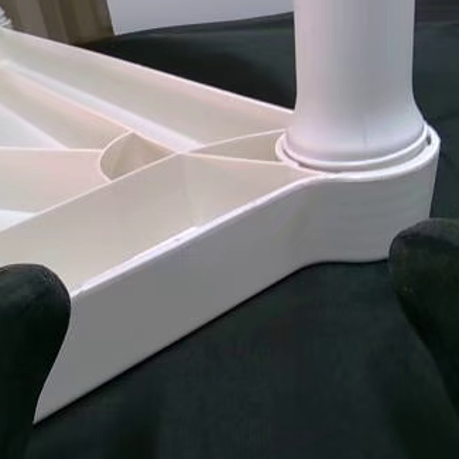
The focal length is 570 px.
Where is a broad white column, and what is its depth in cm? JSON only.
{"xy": [356, 122], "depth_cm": 16.3}
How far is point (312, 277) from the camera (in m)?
0.18
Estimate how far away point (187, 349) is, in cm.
16.2
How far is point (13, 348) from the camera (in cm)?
7.8
